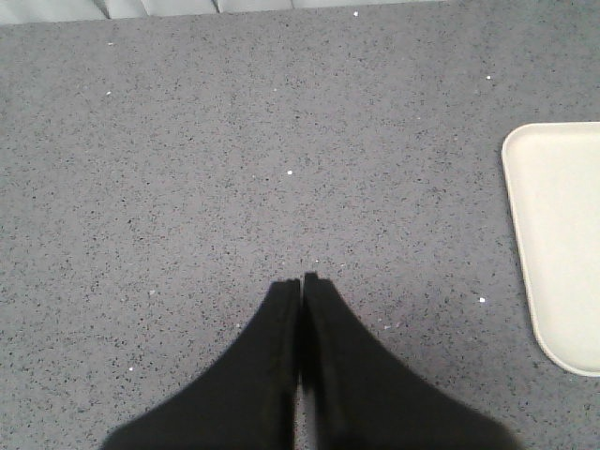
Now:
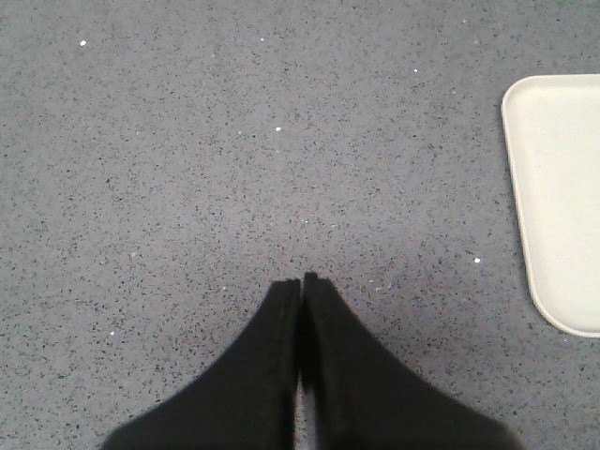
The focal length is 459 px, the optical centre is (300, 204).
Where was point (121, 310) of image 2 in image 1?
[140, 346]
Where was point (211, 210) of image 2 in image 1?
[226, 249]
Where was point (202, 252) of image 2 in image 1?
[218, 290]
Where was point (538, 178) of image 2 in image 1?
[539, 220]
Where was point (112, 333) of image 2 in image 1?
[130, 368]
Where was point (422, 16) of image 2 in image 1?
[425, 68]
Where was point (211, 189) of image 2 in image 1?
[226, 230]
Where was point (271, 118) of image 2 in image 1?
[283, 162]
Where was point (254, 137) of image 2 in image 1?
[267, 180]
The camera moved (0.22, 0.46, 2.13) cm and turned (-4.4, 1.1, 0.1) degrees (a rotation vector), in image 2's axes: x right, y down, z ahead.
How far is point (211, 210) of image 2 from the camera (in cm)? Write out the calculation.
In image 1: (226, 249)
Lens distortion: small
Corrected for the turn = (226, 249) rotated by (4.4, -1.1, -0.1) degrees = (217, 214)
Disparity in x = 217 - 211 = 6 px, too small to triangulate
Depth ≈ 39.6 cm
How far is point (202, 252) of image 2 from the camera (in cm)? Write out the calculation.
In image 1: (218, 290)
Lens distortion: small
Corrected for the turn = (218, 290) rotated by (4.4, -1.1, -0.1) degrees = (210, 254)
Disparity in x = 210 - 202 = 8 px, too small to triangulate
Depth ≈ 38.1 cm
